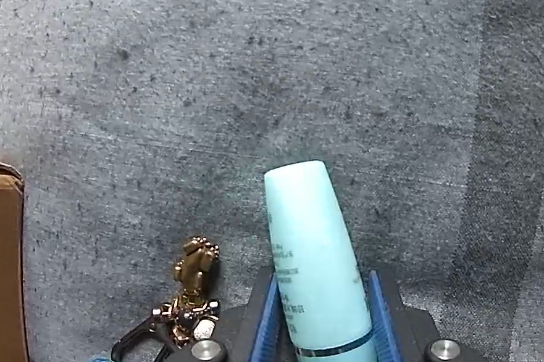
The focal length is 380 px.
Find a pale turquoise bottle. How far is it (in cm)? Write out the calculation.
Pixel: (324, 301)
Edges: (282, 305), (364, 286)
Apparent size = √((364 - 282)² + (305 - 286)²) = 84 px
Physical size ≈ 2.5 cm
Depth = focal length × physical size / apparent size = 380 × 2.5 / 84 = 11.3 cm
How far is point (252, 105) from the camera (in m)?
0.12
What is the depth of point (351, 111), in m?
0.12
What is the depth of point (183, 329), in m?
0.12
